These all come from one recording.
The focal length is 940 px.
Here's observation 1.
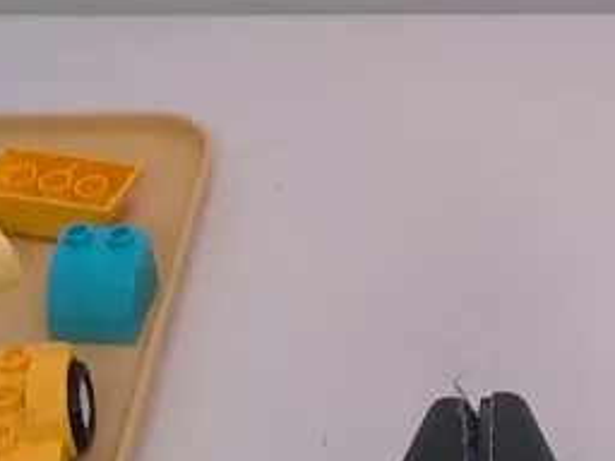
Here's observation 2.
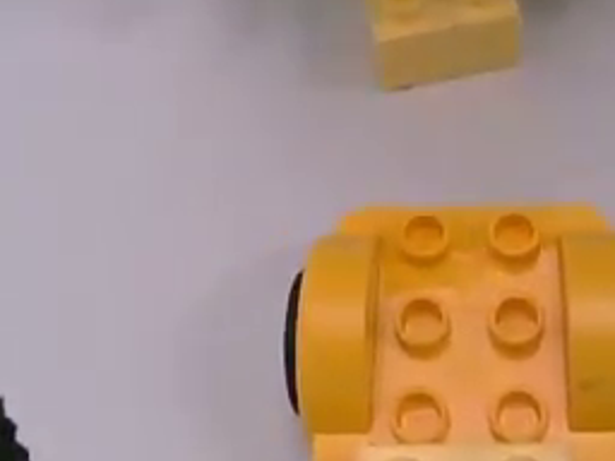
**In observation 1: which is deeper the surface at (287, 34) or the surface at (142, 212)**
It would be the surface at (287, 34).

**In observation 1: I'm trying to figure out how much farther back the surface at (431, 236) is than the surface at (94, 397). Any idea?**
5.8 cm more distance.

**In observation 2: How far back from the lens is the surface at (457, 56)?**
I'd say 20.3 cm.

